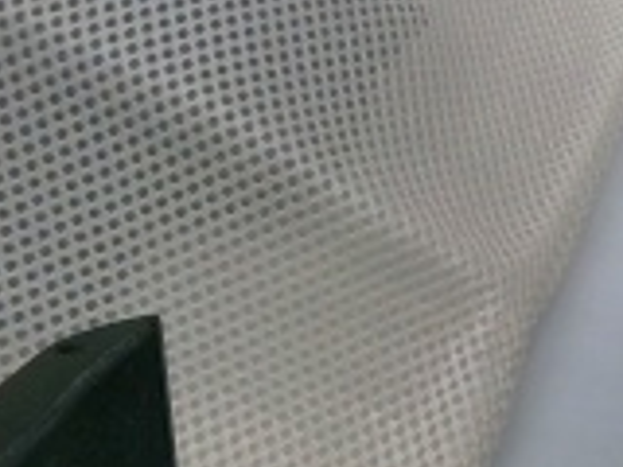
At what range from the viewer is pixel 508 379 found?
20.9 cm

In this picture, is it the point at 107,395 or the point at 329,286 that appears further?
the point at 329,286

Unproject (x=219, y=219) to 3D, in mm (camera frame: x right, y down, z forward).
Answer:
(-21, -3, 208)

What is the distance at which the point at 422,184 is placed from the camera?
8.90 inches

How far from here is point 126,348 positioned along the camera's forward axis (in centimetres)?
9.3

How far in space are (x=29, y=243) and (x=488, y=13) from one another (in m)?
0.148

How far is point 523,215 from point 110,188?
108 mm

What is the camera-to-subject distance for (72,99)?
0.211m

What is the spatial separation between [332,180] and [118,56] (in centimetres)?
5.8

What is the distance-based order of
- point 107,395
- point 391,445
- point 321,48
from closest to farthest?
point 107,395 < point 391,445 < point 321,48

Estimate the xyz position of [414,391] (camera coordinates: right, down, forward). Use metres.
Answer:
(0.025, 0.039, 0.204)

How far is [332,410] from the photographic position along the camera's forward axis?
203 millimetres

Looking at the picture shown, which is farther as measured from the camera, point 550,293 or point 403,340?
point 550,293

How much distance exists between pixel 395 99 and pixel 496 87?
1.45 inches

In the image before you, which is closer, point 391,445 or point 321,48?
point 391,445

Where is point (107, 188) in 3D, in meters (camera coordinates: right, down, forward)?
(-0.046, -0.010, 0.208)

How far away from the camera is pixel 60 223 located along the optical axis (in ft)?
0.678

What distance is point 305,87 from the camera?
223 mm

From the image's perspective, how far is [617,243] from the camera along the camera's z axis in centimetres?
25.3

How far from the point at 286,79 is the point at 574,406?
0.114 m

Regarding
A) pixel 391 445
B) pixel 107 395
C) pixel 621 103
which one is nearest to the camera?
pixel 107 395

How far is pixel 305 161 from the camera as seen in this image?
21.6 centimetres

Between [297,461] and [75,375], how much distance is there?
0.122 m
